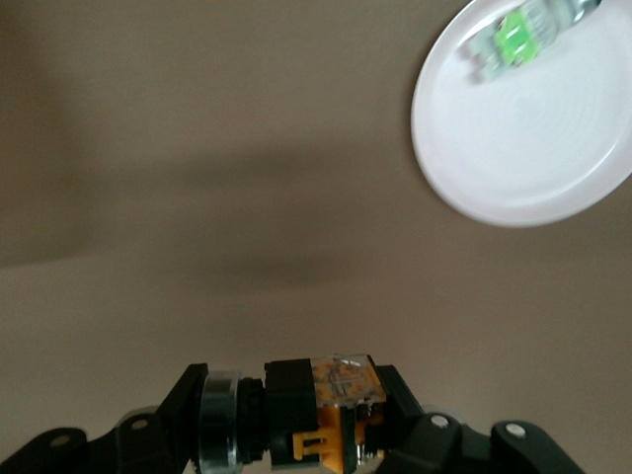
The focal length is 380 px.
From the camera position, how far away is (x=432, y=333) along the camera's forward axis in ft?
1.272

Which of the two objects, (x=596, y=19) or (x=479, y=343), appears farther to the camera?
(x=479, y=343)

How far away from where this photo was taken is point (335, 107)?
318mm

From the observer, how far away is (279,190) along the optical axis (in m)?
0.347

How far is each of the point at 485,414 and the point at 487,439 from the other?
14.84 inches

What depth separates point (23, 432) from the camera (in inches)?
19.32

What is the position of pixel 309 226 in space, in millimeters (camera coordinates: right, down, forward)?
(-8, -11, 357)

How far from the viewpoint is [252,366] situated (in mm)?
422

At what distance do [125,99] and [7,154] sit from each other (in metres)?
0.135

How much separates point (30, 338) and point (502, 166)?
528 mm

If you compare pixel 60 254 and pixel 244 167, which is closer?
pixel 244 167

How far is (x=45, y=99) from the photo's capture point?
0.334 meters

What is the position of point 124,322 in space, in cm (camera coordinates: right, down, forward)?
(-21.1, 9.2, 41.4)

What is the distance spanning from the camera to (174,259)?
0.381 meters

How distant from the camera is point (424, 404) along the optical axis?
0.421 metres

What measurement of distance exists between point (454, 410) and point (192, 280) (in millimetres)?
317

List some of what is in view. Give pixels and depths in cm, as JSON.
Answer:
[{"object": "orange switch", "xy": [330, 411], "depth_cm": 12.5}]

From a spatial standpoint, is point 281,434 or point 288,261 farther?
point 288,261
